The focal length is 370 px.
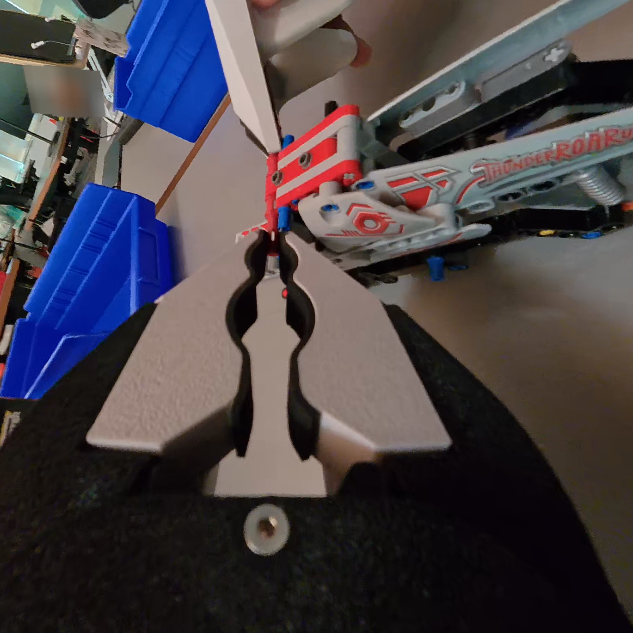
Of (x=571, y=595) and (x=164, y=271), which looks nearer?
(x=571, y=595)

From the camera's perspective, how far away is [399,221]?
0.114 meters

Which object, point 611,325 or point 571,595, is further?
point 611,325

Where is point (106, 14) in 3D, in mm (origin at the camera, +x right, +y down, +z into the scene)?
(-123, -178, 184)

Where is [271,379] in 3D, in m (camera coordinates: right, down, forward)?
(-0.033, 0.040, 0.255)

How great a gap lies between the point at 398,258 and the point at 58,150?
3.292 meters

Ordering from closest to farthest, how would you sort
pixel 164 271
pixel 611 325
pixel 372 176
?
1. pixel 372 176
2. pixel 611 325
3. pixel 164 271

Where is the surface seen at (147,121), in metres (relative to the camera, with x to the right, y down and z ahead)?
(-0.203, -0.235, 0.396)

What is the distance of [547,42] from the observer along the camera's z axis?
10.3 cm

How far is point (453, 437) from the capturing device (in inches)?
2.85

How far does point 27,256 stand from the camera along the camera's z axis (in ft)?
14.404

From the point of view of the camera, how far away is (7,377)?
0.463 metres

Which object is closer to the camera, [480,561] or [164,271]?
[480,561]

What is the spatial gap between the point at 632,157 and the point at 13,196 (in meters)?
4.740

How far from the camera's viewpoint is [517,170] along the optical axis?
0.103 metres

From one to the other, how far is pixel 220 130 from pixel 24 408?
0.339m

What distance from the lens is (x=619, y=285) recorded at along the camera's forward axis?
143 millimetres

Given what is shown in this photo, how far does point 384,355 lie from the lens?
0.086m

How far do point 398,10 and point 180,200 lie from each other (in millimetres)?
309

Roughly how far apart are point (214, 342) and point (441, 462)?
5.0 centimetres

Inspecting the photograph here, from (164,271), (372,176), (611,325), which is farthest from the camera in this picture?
(164,271)

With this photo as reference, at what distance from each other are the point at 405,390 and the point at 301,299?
0.036m

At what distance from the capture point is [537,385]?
0.505 ft
